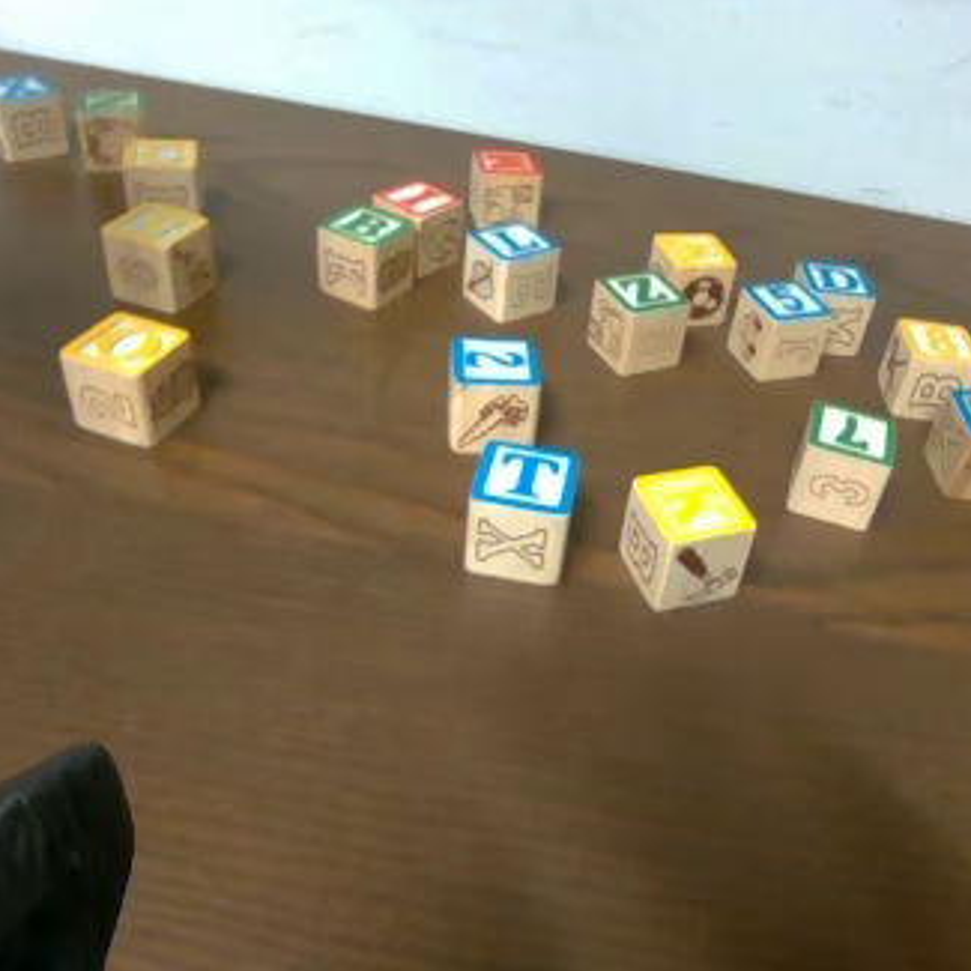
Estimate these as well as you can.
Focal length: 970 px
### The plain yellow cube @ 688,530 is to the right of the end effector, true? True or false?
True.

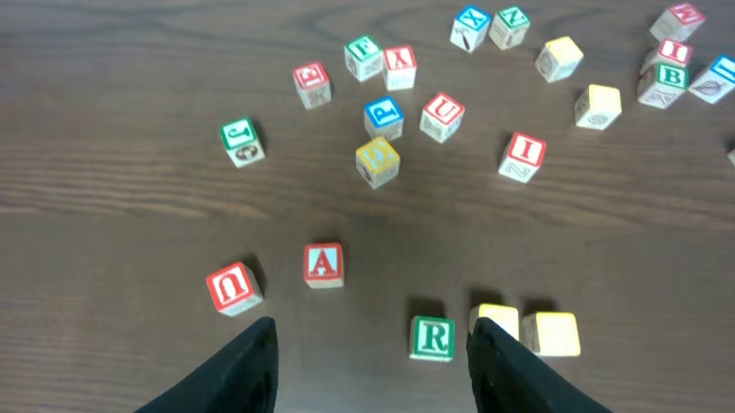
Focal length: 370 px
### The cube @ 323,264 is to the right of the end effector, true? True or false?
False.

